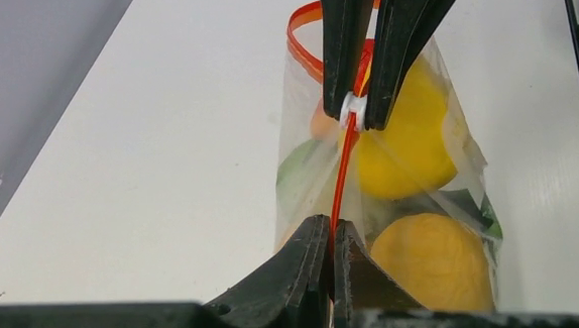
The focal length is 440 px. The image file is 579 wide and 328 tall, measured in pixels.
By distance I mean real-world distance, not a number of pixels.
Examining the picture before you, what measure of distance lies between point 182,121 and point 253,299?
1.776ft

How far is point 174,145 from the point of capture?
57.8 cm

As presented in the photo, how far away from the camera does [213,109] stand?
59.4 cm

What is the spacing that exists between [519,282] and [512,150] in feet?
0.45

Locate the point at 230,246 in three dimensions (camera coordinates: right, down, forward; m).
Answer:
(-0.059, 0.086, 0.463)

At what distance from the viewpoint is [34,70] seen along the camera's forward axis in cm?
70.1

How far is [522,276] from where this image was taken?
0.35 meters

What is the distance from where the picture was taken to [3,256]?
563 millimetres

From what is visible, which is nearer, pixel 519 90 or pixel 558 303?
pixel 558 303

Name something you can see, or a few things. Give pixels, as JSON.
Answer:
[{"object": "red zipper", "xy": [345, 168]}]

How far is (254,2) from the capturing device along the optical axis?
2.332ft

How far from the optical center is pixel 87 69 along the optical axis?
756mm

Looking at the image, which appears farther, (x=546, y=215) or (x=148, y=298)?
(x=148, y=298)

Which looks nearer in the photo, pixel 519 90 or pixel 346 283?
pixel 346 283

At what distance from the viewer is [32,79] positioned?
699mm

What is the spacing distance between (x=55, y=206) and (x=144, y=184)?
123 millimetres

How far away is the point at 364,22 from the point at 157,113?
0.51m

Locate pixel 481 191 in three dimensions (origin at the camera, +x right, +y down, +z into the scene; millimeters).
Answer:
(182, 26, 395)
